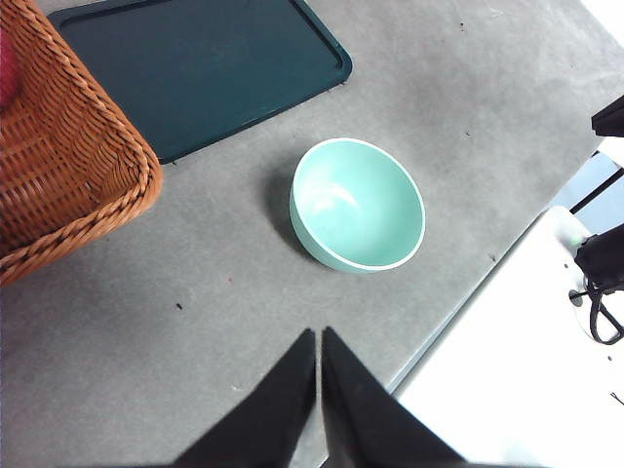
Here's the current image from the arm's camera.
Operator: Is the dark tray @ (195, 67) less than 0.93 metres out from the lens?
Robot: Yep
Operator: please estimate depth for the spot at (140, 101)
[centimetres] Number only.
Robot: 37.8
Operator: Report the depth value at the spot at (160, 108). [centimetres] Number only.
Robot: 38.2
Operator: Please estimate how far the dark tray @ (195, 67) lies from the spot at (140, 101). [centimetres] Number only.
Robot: 6.7
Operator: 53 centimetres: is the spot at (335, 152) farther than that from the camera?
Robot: Nope
